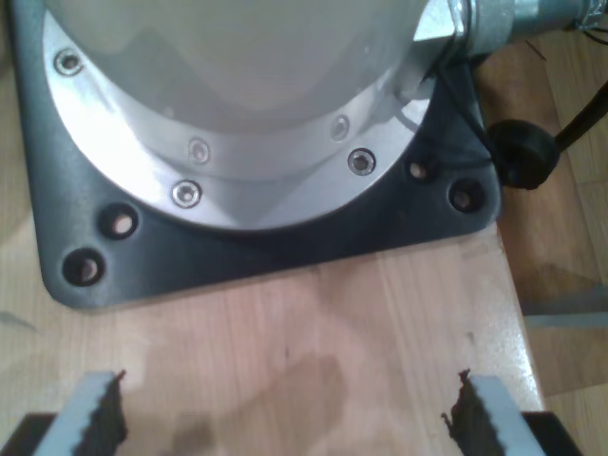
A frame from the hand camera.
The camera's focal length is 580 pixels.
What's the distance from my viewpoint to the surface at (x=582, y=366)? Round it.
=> I'd say 94 cm.
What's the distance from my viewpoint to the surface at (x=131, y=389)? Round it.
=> I'd say 18 cm.
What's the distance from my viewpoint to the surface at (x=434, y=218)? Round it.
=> I'd say 19 cm.
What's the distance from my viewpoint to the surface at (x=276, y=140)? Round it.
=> I'd say 11 cm.
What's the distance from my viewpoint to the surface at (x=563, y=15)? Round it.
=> I'd say 16 cm.
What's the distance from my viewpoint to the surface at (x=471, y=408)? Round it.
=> I'd say 12 cm.
